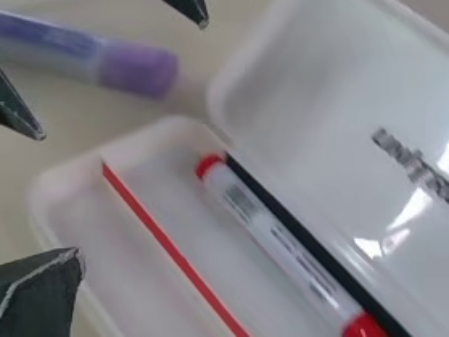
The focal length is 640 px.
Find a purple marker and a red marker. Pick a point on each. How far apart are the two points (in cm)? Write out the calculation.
Purple marker: pixel (124, 65), depth ~ 31.6 cm
Red marker: pixel (361, 331), depth ~ 22.8 cm
Difference in the image plane ~ 15.1 cm
Depth difference = 31.6 - 22.8 = 8.8 cm
Total distance = sqrt(difference in the image plane**2 + depth difference**2) = sqrt(15.1**2 + 8.8**2) = 17.5 cm
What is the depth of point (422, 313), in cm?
23.2
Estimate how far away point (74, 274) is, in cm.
9.7
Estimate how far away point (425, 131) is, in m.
0.241
